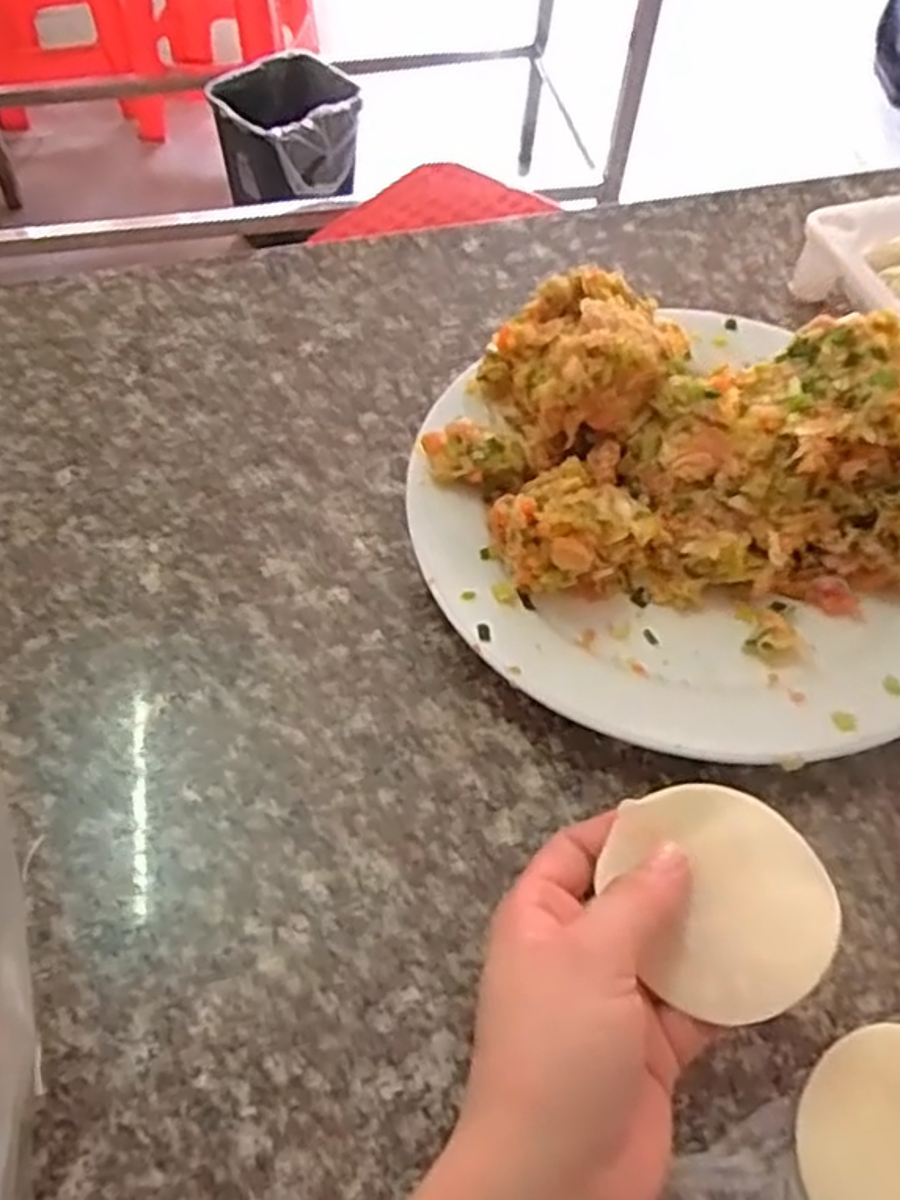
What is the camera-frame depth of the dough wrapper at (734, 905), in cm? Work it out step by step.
Edge pixels: (595, 895), (838, 895)
Physical size parallel to the image plane ≈ 7.7 cm
Size in the image = 838 - 595 = 243 px
Focal length ≈ 920 px
Depth = focal length · physical size / size in the image = 920 · 7.7 / 243 = 29.2 cm
